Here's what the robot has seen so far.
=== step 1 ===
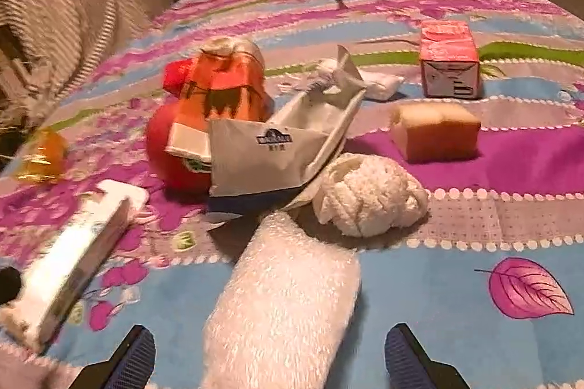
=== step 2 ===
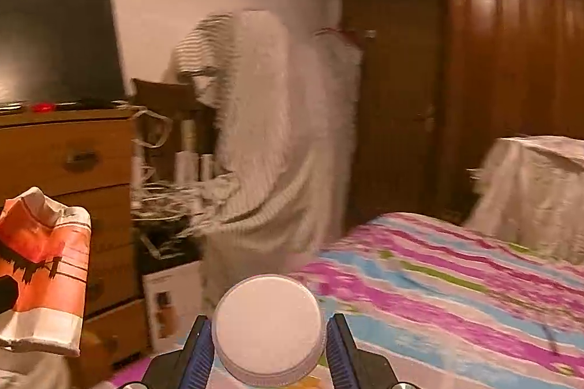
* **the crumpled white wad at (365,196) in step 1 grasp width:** 4 centimeters
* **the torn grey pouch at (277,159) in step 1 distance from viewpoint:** 16 centimeters
